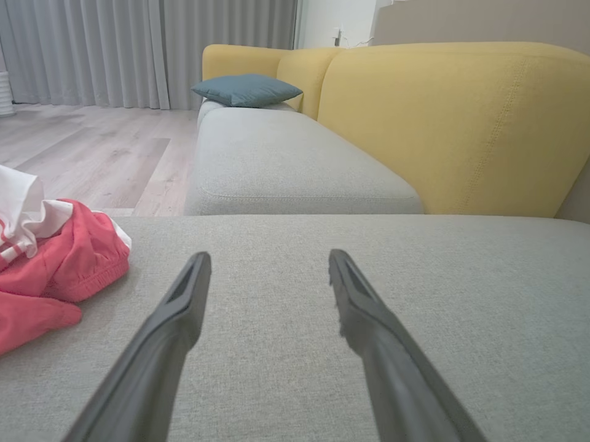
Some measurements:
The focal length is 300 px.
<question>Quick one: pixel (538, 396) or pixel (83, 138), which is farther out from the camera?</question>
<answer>pixel (83, 138)</answer>
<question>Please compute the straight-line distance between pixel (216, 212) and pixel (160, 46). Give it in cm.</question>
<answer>338.0 centimetres</answer>
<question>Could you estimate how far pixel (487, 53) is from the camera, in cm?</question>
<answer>69.0 centimetres</answer>
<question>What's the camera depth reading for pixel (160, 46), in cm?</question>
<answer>313.8 centimetres</answer>
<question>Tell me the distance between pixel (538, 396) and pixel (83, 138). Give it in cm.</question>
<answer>261.9 centimetres</answer>
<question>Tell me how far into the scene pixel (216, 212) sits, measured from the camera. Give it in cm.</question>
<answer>62.0 centimetres</answer>
